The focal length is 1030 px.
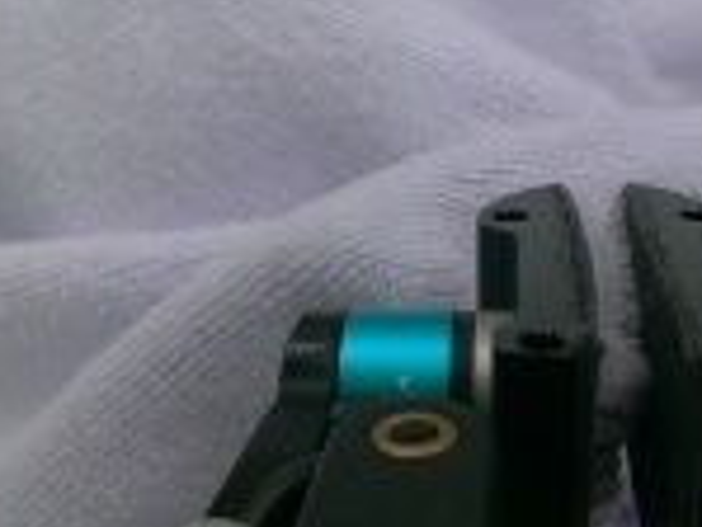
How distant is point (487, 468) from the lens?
6.8 cm

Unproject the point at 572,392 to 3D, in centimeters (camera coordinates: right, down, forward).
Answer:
(1.8, 1.0, 7.9)

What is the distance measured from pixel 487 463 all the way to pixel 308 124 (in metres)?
0.093

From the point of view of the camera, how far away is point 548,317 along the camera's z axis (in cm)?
8.4

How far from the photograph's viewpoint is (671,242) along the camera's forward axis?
93 mm

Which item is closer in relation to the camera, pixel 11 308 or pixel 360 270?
pixel 360 270

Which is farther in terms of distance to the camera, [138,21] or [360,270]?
[138,21]

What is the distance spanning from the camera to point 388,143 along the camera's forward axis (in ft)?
0.490

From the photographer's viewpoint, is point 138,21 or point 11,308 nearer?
point 11,308

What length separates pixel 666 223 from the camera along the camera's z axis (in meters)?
0.098

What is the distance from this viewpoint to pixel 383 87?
0.151m

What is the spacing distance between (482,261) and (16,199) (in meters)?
0.089

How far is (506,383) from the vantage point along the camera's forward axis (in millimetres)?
80

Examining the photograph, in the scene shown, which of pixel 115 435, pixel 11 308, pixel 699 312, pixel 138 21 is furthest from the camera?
pixel 138 21

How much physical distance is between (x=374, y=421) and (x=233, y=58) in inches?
3.83

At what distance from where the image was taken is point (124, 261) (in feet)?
0.432

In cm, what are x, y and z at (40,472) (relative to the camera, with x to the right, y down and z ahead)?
(-3.1, 2.1, 11.1)

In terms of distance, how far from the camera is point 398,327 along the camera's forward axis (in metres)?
0.087

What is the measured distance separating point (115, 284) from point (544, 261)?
6.0 centimetres

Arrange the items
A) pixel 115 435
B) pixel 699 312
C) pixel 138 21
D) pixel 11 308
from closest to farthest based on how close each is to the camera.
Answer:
pixel 699 312 → pixel 115 435 → pixel 11 308 → pixel 138 21

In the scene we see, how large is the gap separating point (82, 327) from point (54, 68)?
0.053 metres

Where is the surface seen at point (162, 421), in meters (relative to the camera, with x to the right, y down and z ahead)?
(-0.019, 0.016, 0.110)
